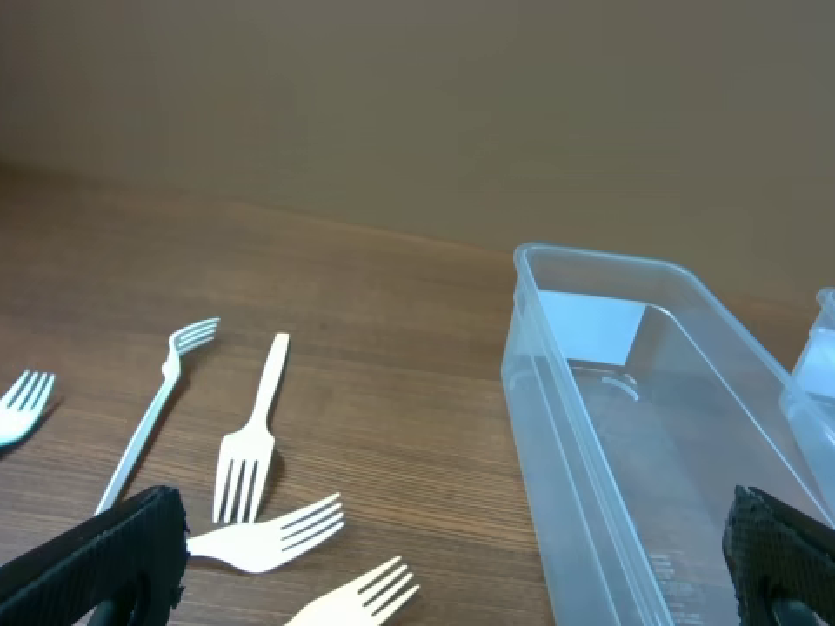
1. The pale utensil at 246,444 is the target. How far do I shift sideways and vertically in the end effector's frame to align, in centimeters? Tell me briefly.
The gripper should go 11.9 cm left and 13.3 cm down.
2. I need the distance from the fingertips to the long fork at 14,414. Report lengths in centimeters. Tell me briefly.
32.6 cm away.
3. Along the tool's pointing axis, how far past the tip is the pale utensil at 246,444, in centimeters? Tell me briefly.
Roughly 18.2 cm.
